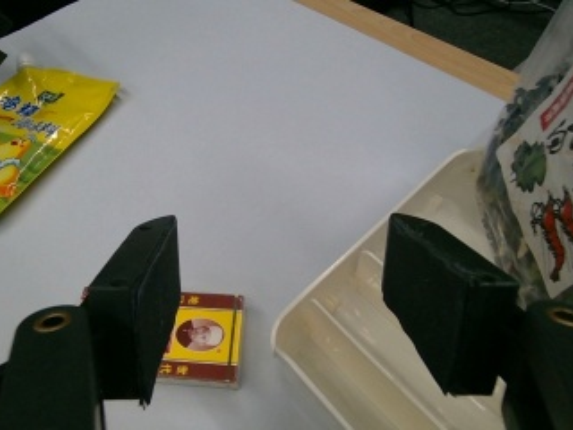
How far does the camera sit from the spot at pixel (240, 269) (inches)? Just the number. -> 12.1
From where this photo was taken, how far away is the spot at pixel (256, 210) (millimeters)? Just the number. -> 339
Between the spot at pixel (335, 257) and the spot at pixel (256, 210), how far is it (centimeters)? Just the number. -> 7.8
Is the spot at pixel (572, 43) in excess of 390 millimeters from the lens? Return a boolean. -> false
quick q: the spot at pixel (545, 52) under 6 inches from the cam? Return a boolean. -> false
